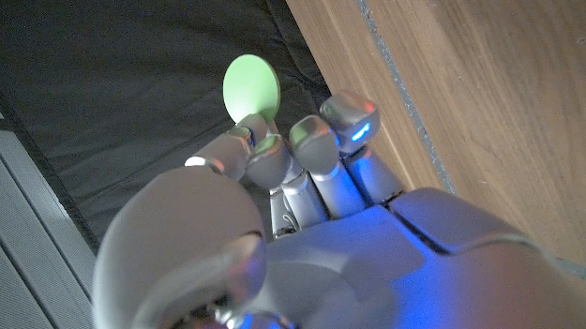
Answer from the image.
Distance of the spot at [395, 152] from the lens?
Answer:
Its depth is about 45.8 cm.
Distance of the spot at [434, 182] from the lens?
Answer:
Its depth is about 38.6 cm.
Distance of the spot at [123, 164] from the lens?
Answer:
Its depth is about 60.4 cm.
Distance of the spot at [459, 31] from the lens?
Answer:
Its depth is about 23.5 cm.
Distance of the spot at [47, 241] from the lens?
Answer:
Its depth is about 114.0 cm.
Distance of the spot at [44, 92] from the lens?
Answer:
Its depth is about 57.6 cm.
